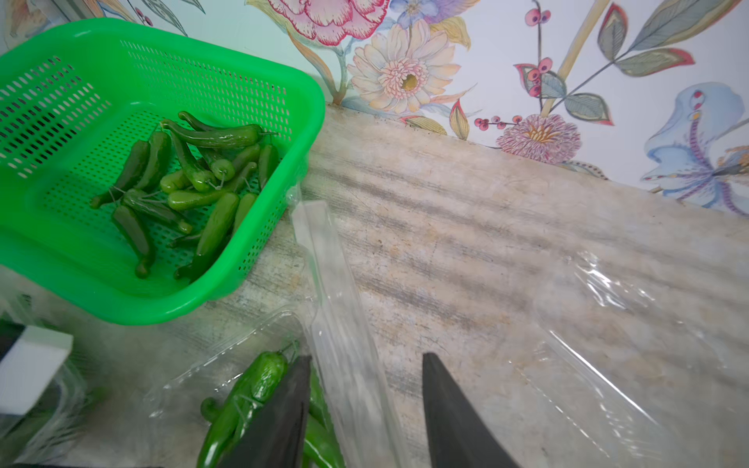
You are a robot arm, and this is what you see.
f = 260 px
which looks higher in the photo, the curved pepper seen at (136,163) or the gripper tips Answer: the curved pepper seen at (136,163)
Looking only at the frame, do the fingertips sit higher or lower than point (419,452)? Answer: higher
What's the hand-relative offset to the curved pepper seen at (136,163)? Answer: left 28.3 cm, up 0.7 cm, forward 25.3 cm
